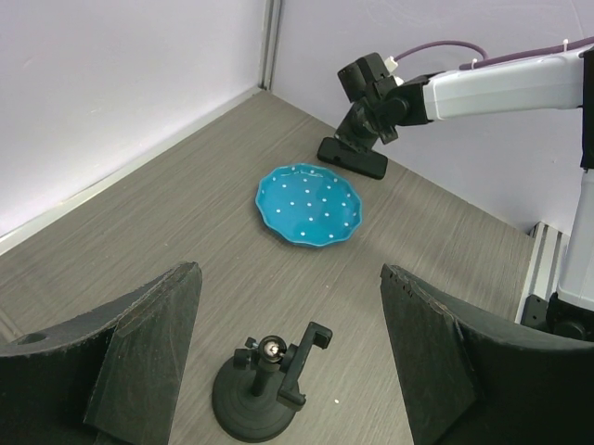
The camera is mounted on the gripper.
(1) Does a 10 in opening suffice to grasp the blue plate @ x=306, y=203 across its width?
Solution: yes
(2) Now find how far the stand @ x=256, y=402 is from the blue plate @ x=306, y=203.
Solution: about 14.0 in
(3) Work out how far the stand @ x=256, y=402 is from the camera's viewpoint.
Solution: about 17.7 in
